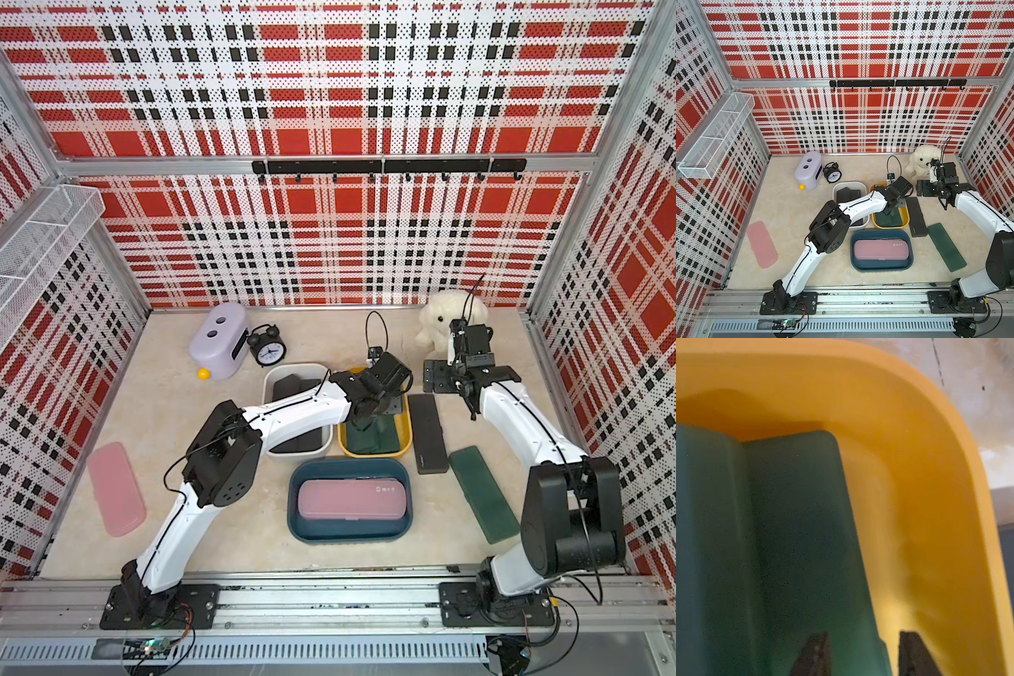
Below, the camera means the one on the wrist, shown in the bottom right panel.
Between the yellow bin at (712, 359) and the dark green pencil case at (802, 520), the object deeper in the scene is the dark green pencil case.
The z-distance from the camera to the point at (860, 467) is 15.0 cm.
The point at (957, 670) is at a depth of 12.0 cm.
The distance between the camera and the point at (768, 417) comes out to 11.4 cm.
